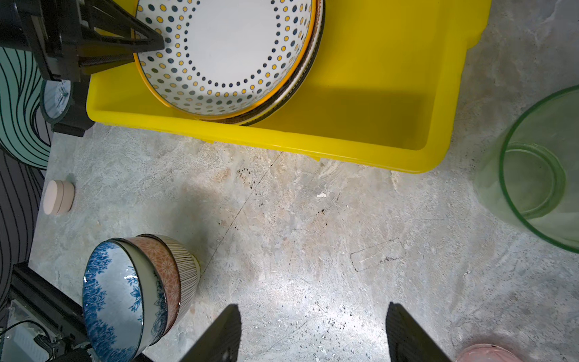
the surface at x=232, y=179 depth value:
31.2 centimetres.
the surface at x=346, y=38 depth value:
25.1 centimetres.
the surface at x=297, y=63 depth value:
21.5 centimetres.
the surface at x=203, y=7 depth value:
29.4 centimetres.
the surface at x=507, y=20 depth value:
19.1 centimetres.
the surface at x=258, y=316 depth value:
28.1 centimetres.
